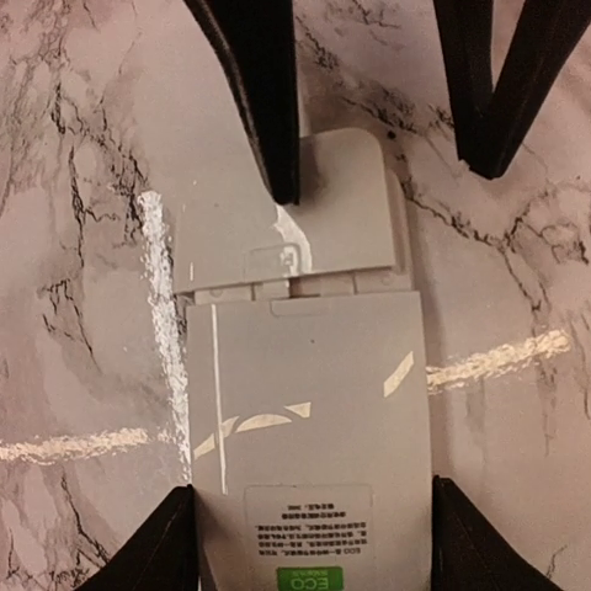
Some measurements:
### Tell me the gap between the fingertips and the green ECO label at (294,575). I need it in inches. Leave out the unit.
0.7

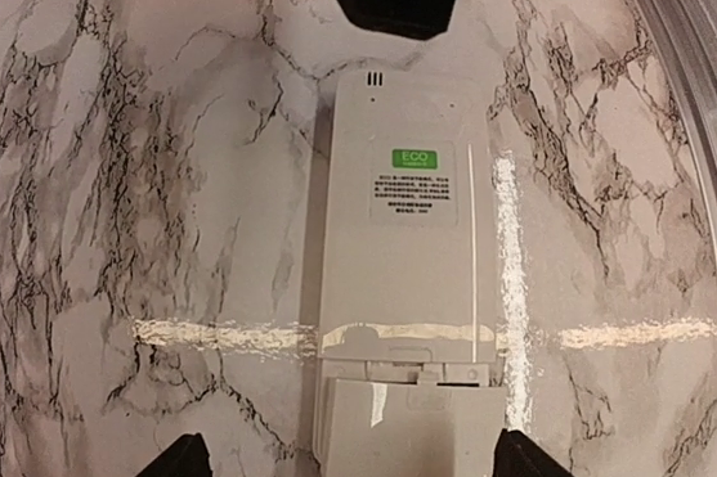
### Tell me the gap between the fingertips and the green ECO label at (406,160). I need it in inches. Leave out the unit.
3.6

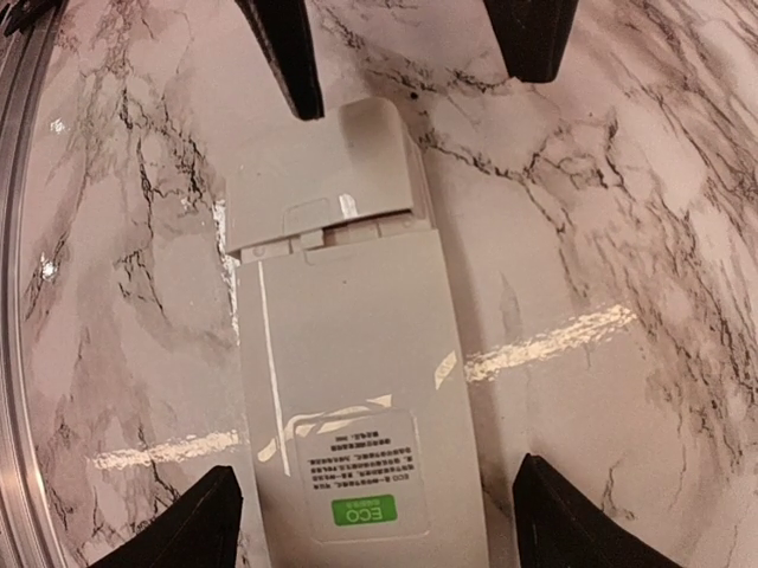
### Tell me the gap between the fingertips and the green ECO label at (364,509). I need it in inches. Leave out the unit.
0.4

